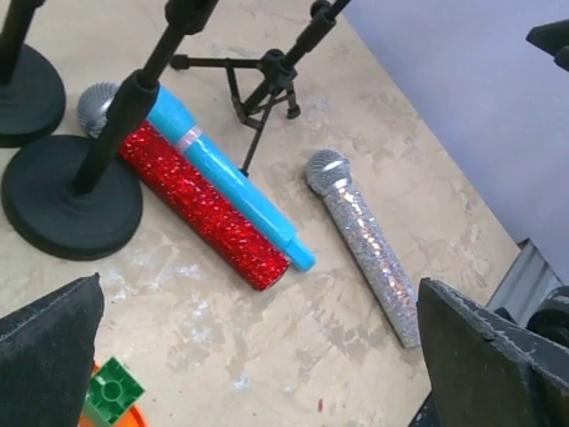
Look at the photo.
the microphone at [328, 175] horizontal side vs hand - Right.
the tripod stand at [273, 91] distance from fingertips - 16.1 inches.
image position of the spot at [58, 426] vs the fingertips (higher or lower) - Lower.
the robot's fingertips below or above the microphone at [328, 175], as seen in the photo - Below.
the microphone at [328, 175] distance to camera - 23.1 inches.
